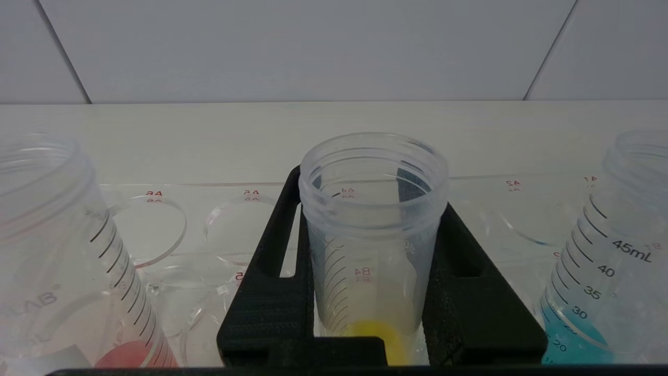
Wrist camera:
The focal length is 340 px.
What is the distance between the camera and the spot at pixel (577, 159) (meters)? The camera's distance to the spot at pixel (577, 159) comes out to 0.329 m.
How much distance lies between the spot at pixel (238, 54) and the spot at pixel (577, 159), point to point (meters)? Between the spot at pixel (238, 54) and the spot at pixel (577, 159), the distance is 0.359 m.
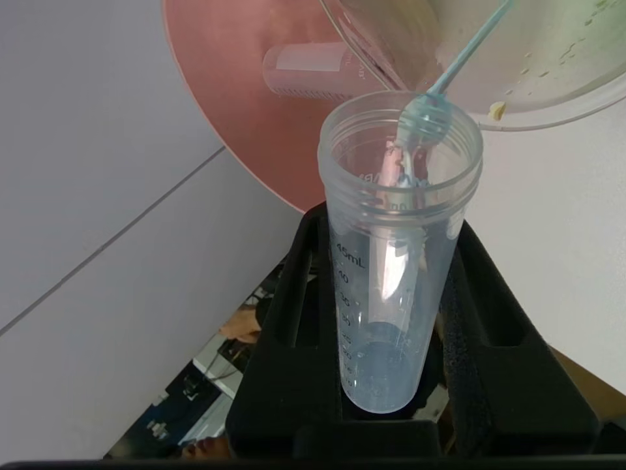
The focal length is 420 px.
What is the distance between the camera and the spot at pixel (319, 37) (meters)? The camera's distance to the spot at pixel (319, 37) comes out to 0.241 m.
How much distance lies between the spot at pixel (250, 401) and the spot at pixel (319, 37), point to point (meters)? Between the spot at pixel (250, 401) and the spot at pixel (319, 37), the distance is 0.221 m.
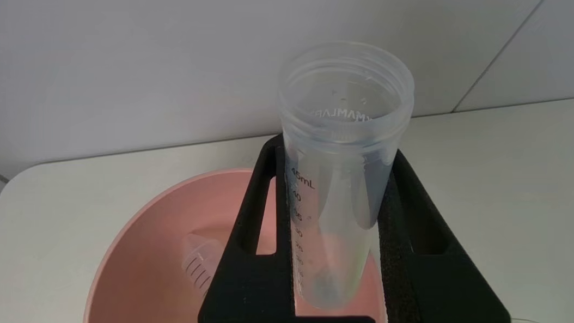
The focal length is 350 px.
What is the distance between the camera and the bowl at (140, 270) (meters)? The camera's distance to the bowl at (140, 270) comes out to 0.211 m.
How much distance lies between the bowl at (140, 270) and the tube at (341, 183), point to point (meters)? Between the bowl at (140, 270) and the tube at (341, 183), the distance is 0.166 m.
